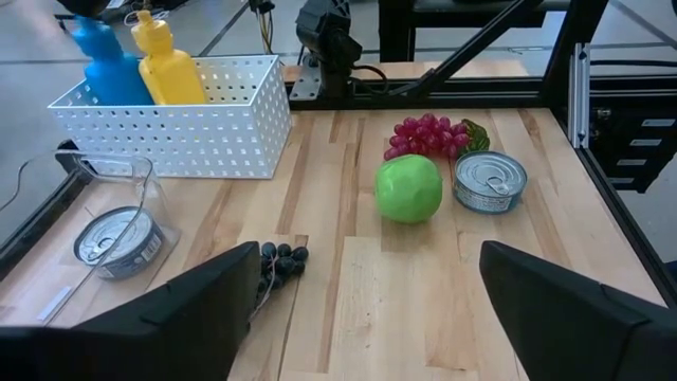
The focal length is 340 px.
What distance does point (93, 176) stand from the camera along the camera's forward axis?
0.522 metres

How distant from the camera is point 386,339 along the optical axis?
0.324m

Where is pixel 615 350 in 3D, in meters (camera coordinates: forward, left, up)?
(0.061, -0.049, -0.028)

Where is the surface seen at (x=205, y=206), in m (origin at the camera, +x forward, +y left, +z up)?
(0.469, 0.186, -0.018)

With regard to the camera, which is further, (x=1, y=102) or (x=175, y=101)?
(x=1, y=102)

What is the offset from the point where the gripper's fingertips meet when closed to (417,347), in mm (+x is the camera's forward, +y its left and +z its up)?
(207, -60, -124)

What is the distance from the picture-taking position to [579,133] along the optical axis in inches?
19.67

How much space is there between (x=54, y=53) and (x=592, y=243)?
4627mm

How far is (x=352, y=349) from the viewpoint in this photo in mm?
319

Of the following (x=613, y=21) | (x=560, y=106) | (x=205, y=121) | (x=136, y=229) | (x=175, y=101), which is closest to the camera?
(x=136, y=229)

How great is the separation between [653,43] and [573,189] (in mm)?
3326

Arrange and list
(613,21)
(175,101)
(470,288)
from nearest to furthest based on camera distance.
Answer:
(470,288)
(175,101)
(613,21)

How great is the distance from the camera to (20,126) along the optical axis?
2.449 meters

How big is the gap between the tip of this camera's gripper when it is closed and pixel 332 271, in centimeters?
28.0

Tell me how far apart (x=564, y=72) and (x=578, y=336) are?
1.927 feet

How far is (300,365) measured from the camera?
31.3 centimetres

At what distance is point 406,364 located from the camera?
307mm

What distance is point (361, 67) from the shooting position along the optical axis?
648 millimetres

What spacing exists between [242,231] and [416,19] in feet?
2.241

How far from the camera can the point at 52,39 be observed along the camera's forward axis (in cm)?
368.3

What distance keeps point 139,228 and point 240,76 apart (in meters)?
0.270

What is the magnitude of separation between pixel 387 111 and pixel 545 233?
0.320 m

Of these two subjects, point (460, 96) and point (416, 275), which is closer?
point (416, 275)

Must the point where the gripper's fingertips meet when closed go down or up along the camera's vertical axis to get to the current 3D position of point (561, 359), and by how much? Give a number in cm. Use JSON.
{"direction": "down", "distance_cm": 1.7}

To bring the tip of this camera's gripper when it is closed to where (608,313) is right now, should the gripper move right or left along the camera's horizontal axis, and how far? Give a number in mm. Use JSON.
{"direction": "right", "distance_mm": 39}

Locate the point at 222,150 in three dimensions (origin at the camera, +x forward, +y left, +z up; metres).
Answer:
(0.466, 0.162, 0.058)

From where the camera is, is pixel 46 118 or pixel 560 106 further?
pixel 46 118
